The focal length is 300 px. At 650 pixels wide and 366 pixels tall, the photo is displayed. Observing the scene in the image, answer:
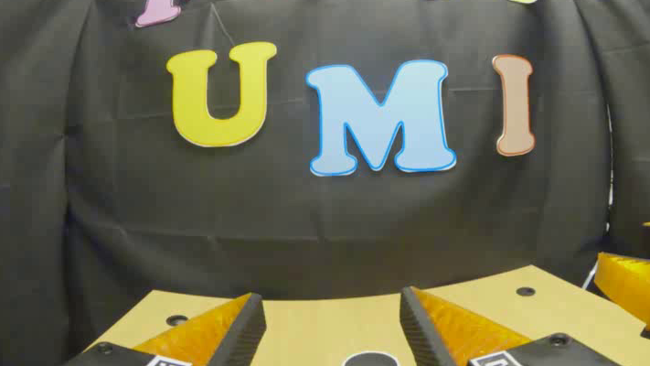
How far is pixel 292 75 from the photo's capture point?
60.2 cm

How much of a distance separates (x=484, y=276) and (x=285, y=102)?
0.685 m

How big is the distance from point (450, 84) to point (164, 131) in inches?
27.12

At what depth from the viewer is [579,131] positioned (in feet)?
1.842

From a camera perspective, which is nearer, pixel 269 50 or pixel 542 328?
pixel 542 328

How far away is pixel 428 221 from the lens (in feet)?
2.063

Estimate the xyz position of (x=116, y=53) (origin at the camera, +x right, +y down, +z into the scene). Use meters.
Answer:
(-0.601, -0.401, 0.598)

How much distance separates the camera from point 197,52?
1.962ft

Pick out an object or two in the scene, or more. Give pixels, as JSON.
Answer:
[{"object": "pale wooden desk", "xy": [314, 339]}]

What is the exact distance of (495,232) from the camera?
629 mm

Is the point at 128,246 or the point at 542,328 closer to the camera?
the point at 542,328

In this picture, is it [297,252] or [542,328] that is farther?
[297,252]

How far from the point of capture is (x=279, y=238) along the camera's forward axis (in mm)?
636

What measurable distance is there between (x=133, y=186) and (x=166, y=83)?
1.001 ft

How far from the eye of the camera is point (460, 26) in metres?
0.577

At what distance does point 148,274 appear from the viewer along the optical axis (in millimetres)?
648

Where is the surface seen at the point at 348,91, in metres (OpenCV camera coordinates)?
(0.051, -0.222, 0.601)

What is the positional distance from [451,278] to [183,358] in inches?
27.58
